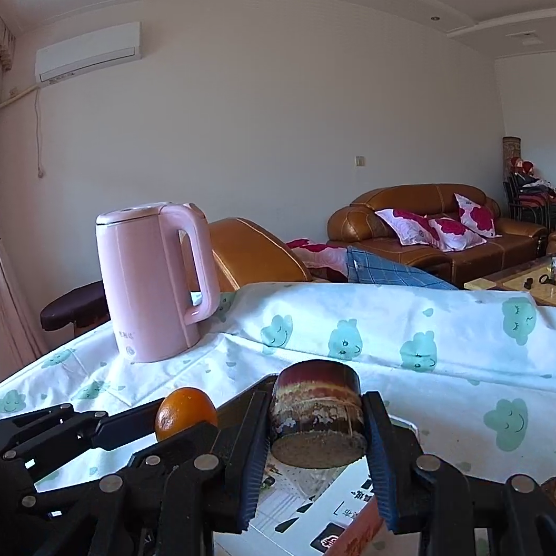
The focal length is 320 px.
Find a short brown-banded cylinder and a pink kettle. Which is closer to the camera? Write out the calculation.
Short brown-banded cylinder: at (316, 428), depth ≈ 9.5 cm
Pink kettle: at (156, 316), depth ≈ 41.2 cm
Comparison: 9.5 < 41.2
Answer: short brown-banded cylinder
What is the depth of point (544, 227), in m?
2.701
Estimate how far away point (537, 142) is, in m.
2.925
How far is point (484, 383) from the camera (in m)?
0.298
